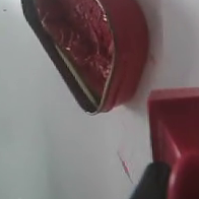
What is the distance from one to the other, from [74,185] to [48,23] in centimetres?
14.9

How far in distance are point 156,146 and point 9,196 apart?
0.563 m

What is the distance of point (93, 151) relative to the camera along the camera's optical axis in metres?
0.409

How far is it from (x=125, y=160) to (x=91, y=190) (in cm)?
7.9

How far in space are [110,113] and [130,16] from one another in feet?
0.309

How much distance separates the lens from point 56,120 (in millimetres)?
468

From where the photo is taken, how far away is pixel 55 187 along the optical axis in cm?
50.8

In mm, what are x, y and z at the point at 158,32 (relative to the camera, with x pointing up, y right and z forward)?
(39, 34, 287)

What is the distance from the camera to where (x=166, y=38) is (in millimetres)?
282

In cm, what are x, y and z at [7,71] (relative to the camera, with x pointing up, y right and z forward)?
(3.1, -9.8, 57.0)

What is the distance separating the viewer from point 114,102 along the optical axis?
32.7cm

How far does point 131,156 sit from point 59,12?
0.415ft

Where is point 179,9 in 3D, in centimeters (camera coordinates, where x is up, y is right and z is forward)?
(4.8, 4.2, 26.3)

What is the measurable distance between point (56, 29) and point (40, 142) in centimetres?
15.9

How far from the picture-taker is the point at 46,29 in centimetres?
40.9

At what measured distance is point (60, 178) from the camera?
489mm

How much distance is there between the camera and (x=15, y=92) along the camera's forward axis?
55.8 cm

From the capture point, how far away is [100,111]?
0.331m
